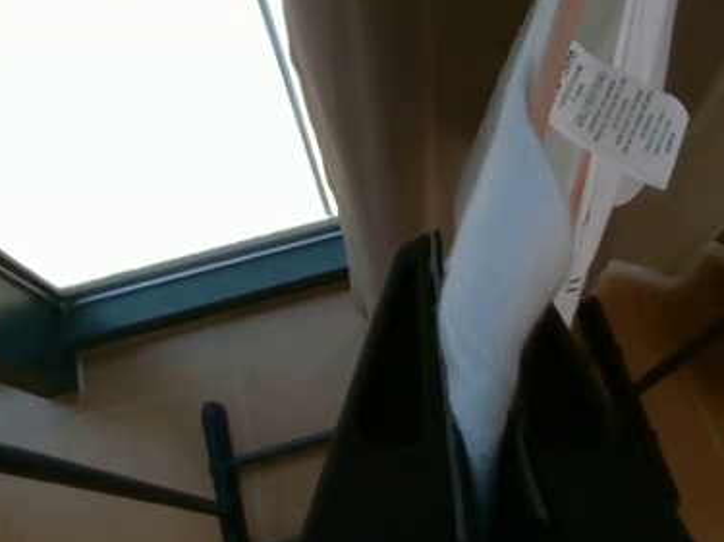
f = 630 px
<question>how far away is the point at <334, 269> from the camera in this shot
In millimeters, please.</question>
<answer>1303 millimeters</answer>
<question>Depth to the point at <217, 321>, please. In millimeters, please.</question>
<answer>1315 millimeters</answer>
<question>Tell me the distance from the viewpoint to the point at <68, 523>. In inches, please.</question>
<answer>45.8 inches</answer>
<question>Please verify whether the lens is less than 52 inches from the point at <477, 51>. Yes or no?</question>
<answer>yes</answer>
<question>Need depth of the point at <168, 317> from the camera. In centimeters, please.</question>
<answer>129.7 centimeters</answer>
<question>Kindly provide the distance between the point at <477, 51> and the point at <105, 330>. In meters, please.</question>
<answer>0.998 meters</answer>
